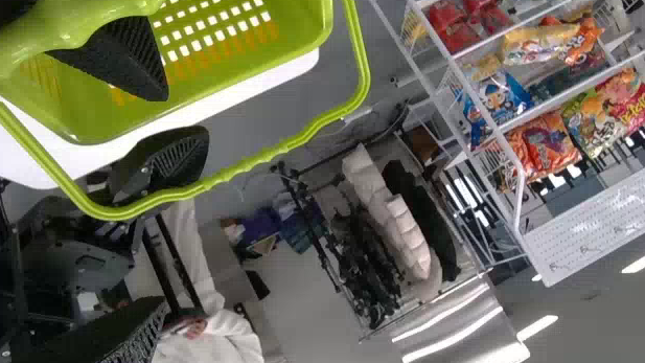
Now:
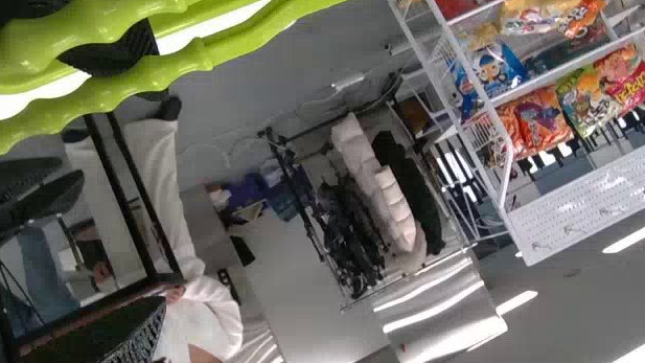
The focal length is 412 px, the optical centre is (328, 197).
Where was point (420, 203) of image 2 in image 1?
[433, 230]
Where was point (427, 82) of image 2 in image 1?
[433, 111]
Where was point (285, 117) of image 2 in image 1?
[297, 151]
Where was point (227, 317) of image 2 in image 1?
[248, 350]
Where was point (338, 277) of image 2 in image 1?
[354, 308]
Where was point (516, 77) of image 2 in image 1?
[522, 104]
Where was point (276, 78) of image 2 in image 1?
[287, 115]
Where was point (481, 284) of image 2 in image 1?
[499, 309]
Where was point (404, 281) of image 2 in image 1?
[421, 310]
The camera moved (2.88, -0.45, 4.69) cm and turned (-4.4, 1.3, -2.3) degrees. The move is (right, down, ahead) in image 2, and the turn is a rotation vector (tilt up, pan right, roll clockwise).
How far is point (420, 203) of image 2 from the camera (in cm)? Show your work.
Match in image 1: (433, 230)
Lens distortion: small
With the camera's turn undone = (433, 230) rotated by (4.4, -1.3, 2.3) degrees = (422, 202)
Shift in x = 422 - 420 = 2 px, too small to triangulate
Estimated depth: about 321.9 cm
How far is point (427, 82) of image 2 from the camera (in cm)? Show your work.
Match in image 1: (433, 111)
Lens distortion: small
With the camera's turn undone = (433, 111) rotated by (4.4, -1.3, 2.3) degrees = (429, 82)
Shift in x = 429 - 427 = 2 px, too small to triangulate
Estimated depth: about 371.8 cm
